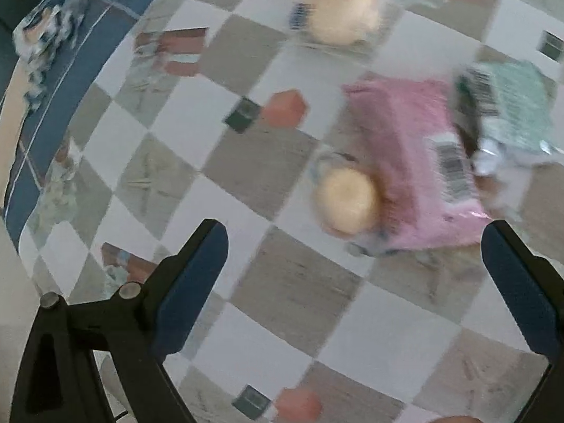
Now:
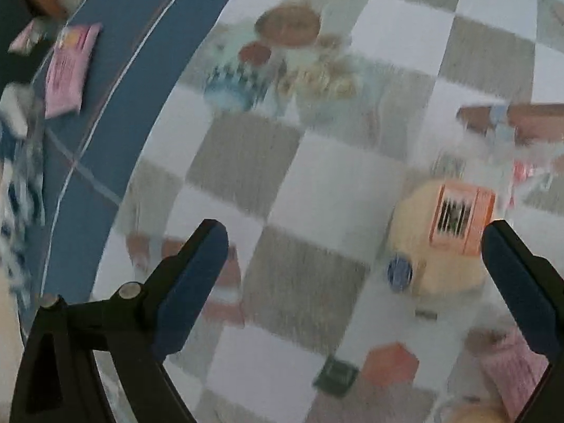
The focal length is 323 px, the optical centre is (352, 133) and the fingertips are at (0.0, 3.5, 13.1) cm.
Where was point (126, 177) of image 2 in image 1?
[148, 3]
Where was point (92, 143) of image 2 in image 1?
out of view
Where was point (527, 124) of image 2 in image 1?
out of view
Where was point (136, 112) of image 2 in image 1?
out of view
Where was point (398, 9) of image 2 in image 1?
out of view
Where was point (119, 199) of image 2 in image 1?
[139, 16]
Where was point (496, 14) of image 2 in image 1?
out of view
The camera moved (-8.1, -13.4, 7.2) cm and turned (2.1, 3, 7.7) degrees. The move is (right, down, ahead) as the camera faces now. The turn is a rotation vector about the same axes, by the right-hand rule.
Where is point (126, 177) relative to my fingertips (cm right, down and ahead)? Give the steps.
In image 1: (148, 3)
Lens distortion: too large to triangulate
Depth by eye ≈ 20.0 cm
Right of the camera ≈ -17.2 cm
Down from the camera ≈ 3.4 cm
Offset = (right, down, depth) - fingertips = (-17.2, 3.4, 20.0) - (0.0, 3.5, 13.1) = (-17.2, -0.1, 6.9) cm
Between the fingers? no
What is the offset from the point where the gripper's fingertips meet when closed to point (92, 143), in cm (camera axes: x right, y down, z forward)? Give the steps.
In image 1: out of view, so can't triangulate
Depth by eye ≈ 21.4 cm
Right of the camera ≈ -22.7 cm
Down from the camera ≈ 0.8 cm
Offset = (right, down, depth) - fingertips = (-22.7, 0.8, 21.4) - (0.0, 3.5, 13.1) = (-22.7, -2.7, 8.3) cm
Between the fingers? no
